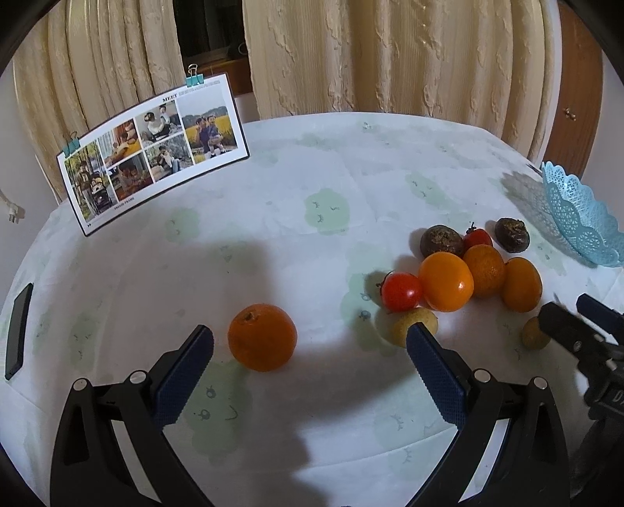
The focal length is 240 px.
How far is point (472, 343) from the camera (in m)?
0.128
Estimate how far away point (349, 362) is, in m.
0.132
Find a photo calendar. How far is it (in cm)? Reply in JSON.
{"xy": [152, 150], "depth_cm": 26.1}
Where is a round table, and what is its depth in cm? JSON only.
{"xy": [312, 164], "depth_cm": 29.9}
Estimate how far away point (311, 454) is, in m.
0.096
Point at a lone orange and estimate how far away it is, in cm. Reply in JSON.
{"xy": [262, 337], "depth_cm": 11.6}
